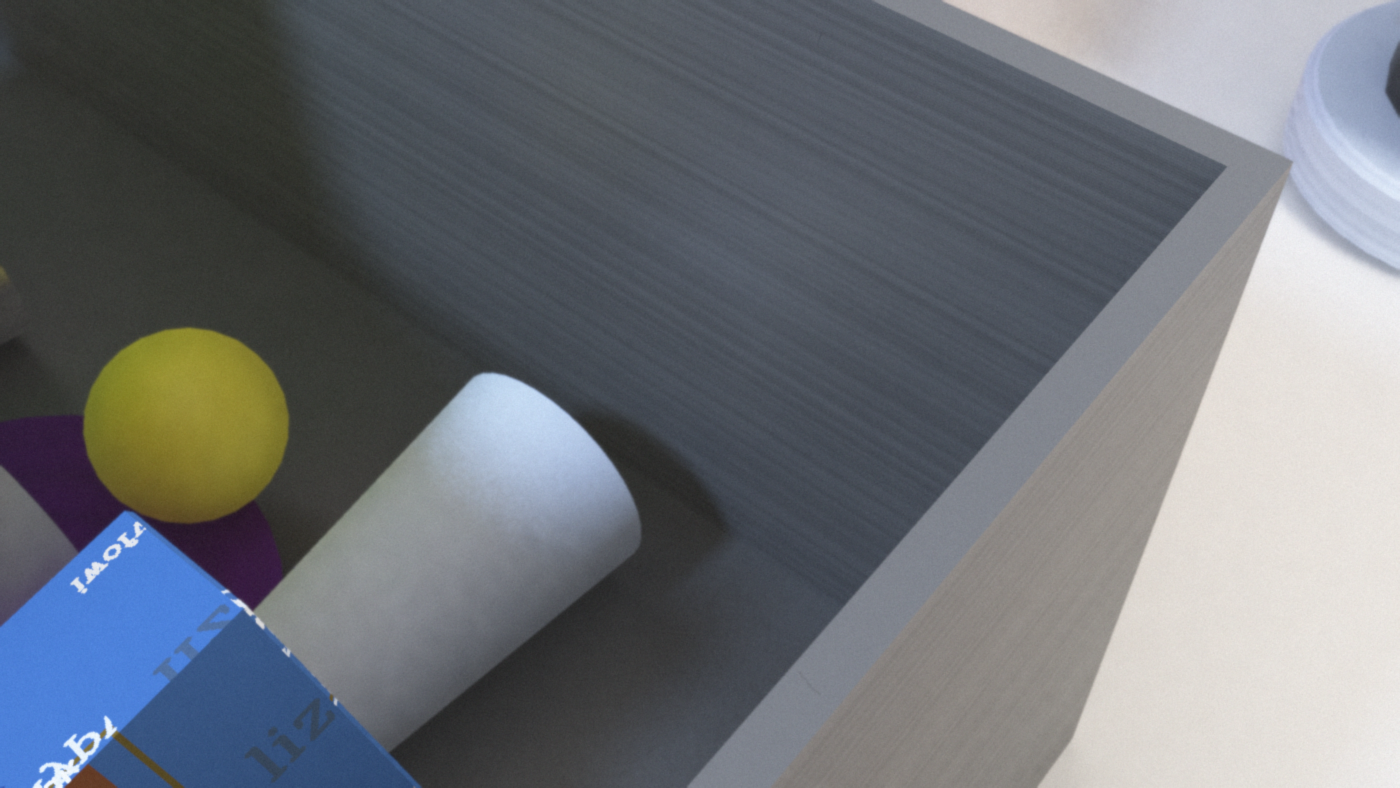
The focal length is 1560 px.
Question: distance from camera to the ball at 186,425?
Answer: 0.429 meters

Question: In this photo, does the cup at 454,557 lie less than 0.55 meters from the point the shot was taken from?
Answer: yes

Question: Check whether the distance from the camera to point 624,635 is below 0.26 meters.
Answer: no

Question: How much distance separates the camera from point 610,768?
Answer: 0.437 meters

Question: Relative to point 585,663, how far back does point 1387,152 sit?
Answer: 0.089 meters

